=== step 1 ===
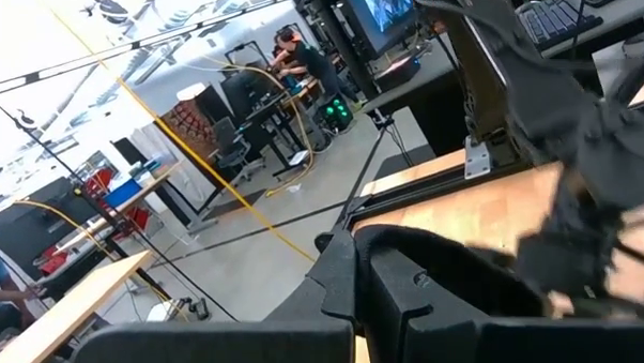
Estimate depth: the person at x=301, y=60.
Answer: 4.95 m.
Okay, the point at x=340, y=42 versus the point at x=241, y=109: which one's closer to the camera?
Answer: The point at x=340, y=42.
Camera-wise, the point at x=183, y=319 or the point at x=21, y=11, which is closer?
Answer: The point at x=183, y=319.
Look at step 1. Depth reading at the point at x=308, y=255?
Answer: 2.86 m.
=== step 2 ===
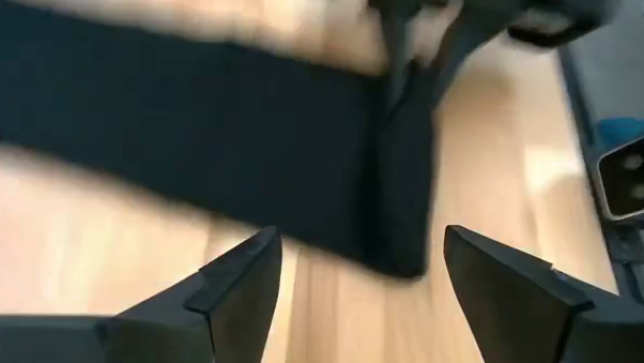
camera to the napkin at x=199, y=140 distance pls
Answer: 0.20 m.
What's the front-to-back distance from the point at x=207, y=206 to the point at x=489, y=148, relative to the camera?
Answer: 0.04 m.
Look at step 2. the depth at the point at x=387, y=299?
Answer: 0.18 m.
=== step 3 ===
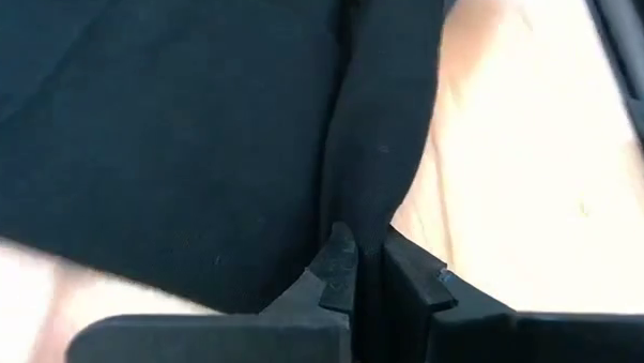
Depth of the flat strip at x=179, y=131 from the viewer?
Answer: 0.11 m.
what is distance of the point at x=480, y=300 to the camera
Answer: 0.06 m.
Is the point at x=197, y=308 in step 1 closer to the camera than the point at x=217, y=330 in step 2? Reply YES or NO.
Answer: NO.
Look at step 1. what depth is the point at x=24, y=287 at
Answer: 2.80 m.
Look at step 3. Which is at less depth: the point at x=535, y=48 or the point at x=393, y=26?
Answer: The point at x=393, y=26.
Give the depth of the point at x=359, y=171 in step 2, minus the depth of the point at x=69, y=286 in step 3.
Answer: 0.11 m.
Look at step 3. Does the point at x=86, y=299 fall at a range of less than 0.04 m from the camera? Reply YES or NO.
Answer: NO.
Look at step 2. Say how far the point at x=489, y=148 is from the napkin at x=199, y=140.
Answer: 0.18 m.
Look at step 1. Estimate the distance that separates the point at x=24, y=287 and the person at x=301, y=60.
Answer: 3.96 m.
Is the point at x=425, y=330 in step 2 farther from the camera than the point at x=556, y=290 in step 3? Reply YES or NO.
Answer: YES.
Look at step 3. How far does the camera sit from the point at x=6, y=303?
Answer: 0.09 m.
